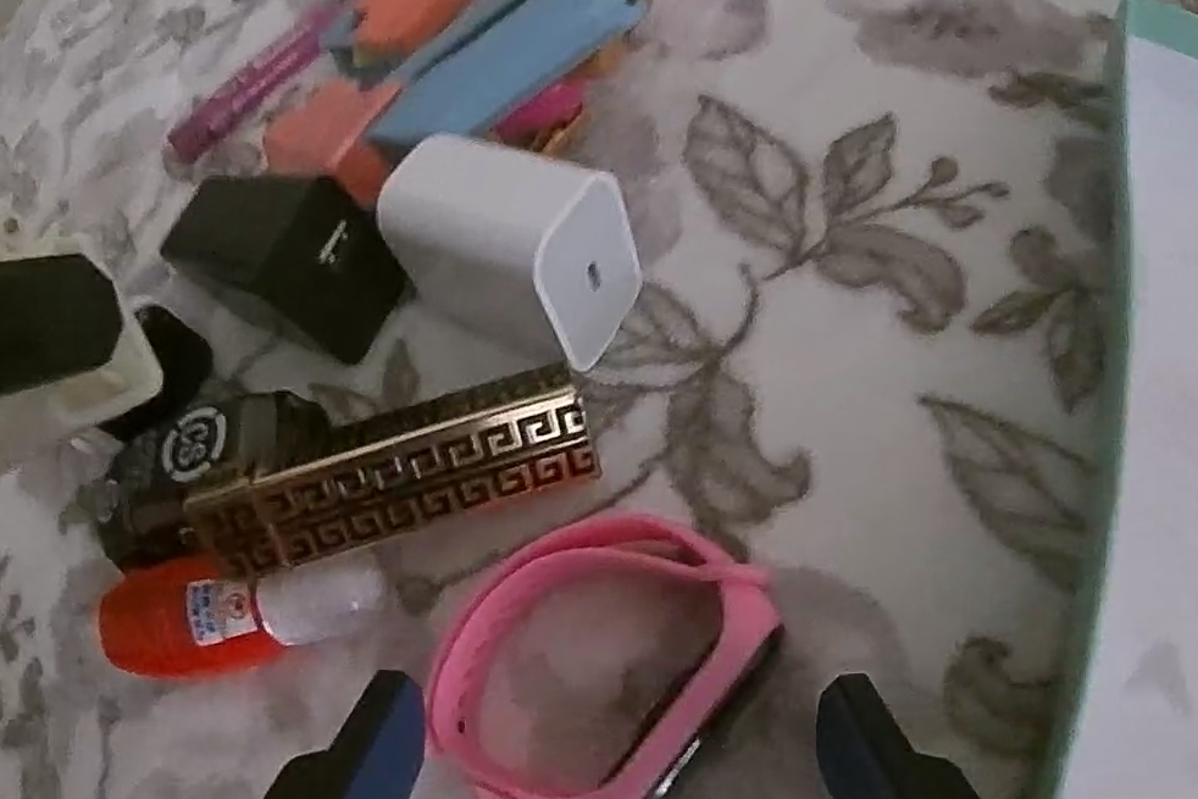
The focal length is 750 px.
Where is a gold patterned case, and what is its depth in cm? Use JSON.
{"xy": [406, 481], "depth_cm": 13.5}
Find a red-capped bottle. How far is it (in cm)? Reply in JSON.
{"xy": [199, 621], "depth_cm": 14.0}
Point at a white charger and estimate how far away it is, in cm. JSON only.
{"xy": [510, 249], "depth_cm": 12.5}
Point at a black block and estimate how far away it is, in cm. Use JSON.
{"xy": [284, 261], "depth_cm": 14.2}
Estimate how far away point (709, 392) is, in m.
0.15
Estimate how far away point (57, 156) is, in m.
0.27
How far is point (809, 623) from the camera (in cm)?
13.2
